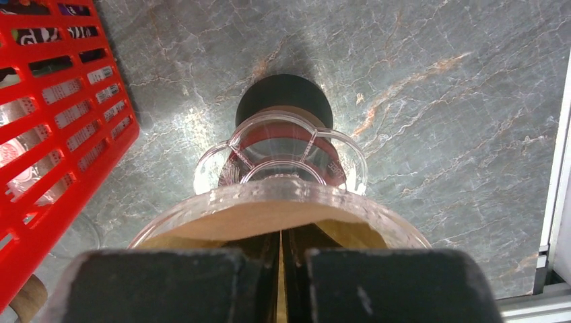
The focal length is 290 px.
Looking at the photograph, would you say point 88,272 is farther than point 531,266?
No

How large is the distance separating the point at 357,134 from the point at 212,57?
15.4 cm

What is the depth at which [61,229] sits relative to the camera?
15.8 centimetres

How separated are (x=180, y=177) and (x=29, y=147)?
6.37 inches

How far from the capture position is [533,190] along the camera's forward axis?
12.34 inches

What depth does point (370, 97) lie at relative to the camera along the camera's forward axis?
270mm

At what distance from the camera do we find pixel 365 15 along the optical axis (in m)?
0.24

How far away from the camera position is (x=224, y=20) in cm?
24.2

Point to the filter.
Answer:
(223, 230)

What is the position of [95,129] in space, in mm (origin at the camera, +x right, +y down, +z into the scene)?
(-134, -23, 205)

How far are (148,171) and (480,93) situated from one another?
337mm

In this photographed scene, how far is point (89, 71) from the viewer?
207 mm

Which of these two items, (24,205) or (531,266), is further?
(531,266)

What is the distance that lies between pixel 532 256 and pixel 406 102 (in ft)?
0.89

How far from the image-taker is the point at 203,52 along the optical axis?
25.3 centimetres

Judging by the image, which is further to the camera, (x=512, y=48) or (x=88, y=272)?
(x=512, y=48)

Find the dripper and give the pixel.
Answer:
(203, 201)

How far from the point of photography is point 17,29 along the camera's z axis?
0.15m

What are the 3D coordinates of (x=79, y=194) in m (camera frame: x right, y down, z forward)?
(-0.125, 0.020, 0.176)
